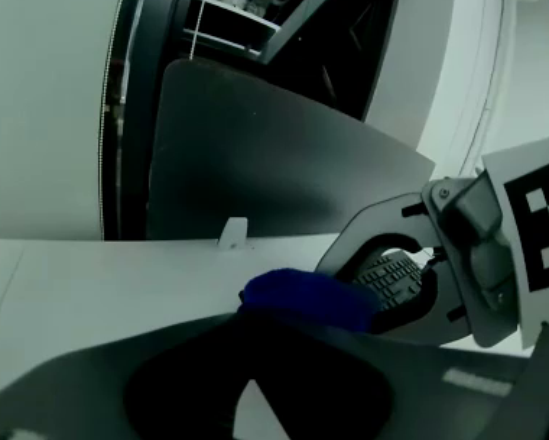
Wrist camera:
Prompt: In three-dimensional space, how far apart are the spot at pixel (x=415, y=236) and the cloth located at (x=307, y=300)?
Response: 8.1 centimeters.

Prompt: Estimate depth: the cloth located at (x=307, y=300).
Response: 11.7 centimeters.

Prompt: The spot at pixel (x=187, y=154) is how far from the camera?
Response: 24.6 centimeters.

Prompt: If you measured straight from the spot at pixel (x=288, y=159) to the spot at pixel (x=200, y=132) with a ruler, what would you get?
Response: 14.5 centimeters.

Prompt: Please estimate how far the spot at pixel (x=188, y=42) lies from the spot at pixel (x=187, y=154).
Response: 111.1 centimeters.

